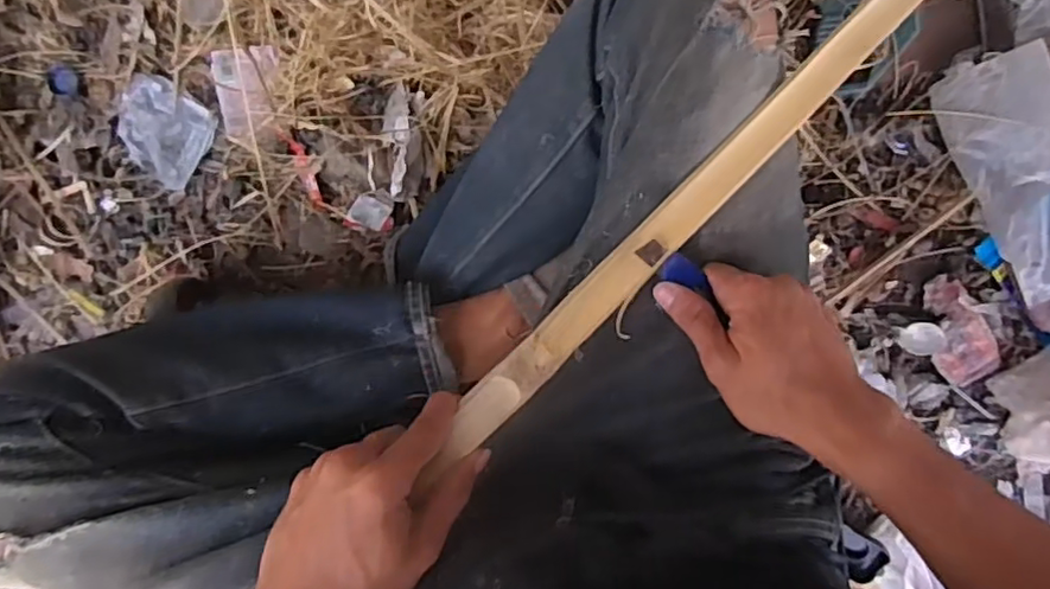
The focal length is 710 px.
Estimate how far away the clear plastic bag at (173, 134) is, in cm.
68.9
